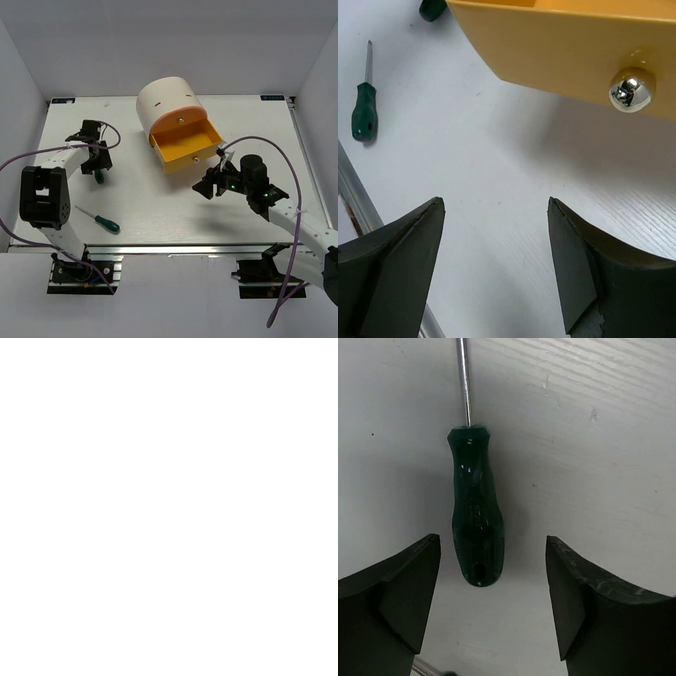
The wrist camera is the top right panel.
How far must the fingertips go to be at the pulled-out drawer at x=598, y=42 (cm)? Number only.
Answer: 10
